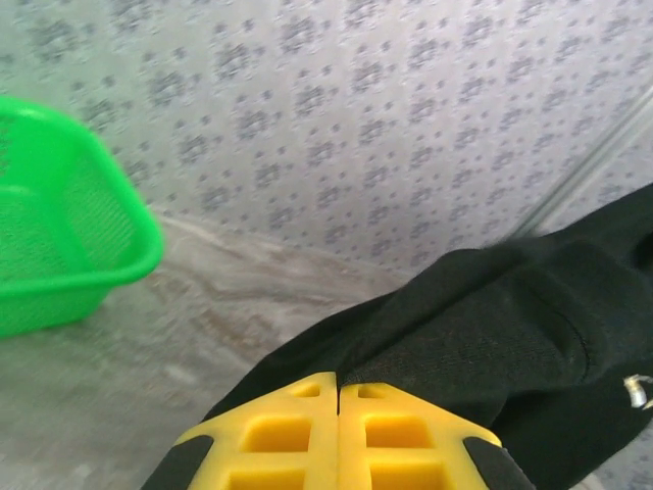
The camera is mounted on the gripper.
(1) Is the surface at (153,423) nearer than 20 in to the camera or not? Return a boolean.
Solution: True
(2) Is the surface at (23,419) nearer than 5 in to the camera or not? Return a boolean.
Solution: False
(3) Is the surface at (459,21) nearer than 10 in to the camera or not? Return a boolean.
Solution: False
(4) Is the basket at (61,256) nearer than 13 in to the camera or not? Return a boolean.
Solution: False
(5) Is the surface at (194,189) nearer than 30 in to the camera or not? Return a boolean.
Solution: True
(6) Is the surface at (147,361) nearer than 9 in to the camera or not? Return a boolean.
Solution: False
